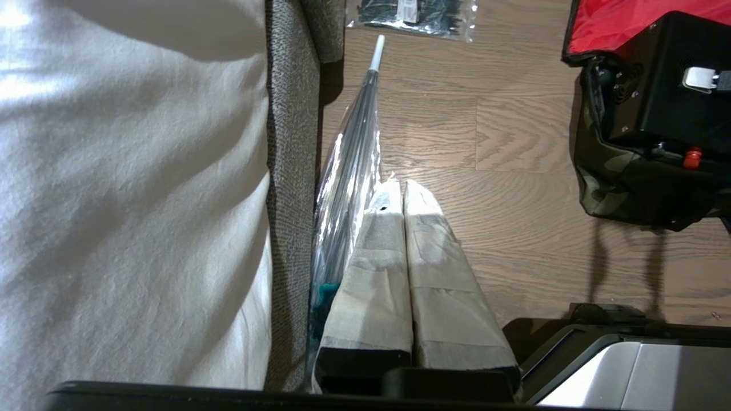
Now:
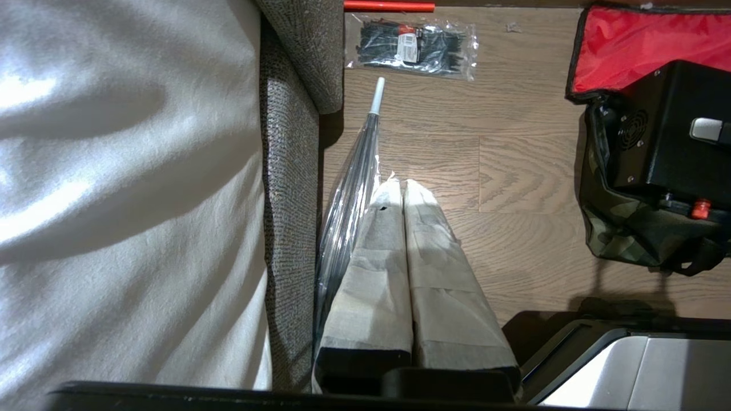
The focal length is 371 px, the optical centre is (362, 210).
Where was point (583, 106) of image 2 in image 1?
[579, 68]
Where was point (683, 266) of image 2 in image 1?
[673, 221]
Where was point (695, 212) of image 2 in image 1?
[687, 162]
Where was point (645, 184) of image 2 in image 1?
[639, 131]
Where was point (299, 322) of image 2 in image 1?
[297, 253]
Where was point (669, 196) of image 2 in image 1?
[662, 145]
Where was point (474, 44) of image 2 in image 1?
[473, 7]
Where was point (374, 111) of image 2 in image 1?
[374, 68]
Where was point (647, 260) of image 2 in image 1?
[638, 217]
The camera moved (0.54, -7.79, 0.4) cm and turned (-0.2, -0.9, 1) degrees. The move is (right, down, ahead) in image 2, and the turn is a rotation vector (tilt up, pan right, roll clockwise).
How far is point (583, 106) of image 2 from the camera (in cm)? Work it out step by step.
In image 1: (579, 68)
Lens distortion: small
Corrected for the turn = (579, 68) rotated by (0.2, 0.9, -1) degrees = (585, 61)
Disparity in y = 61 - 106 = -45 px
Pixels from centre = 61 - 210 = -149 px
Depth = (focal length × move down - pixels from centre × move ahead) / disparity = (371 × (-7.79) - (-149) × 0.4) / (-45) = (-2890.09 - (-59.6)) / (-45) = -2830.49 / (-45) = 62.9 cm
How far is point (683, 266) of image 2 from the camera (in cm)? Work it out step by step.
In image 1: (673, 221)
Lens distortion: too large to triangulate
Depth by eye ≈ 56.8 cm
